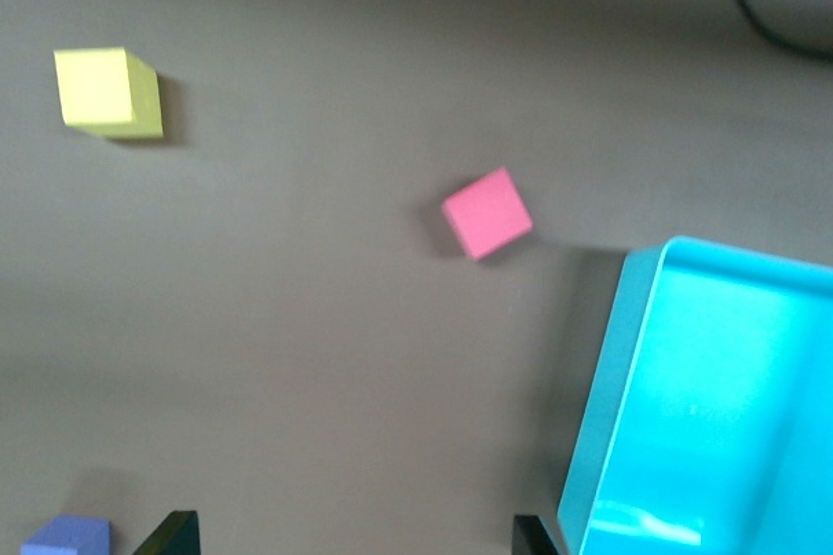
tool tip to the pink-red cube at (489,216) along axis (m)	0.33
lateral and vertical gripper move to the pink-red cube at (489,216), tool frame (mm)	right by 97, up by 126
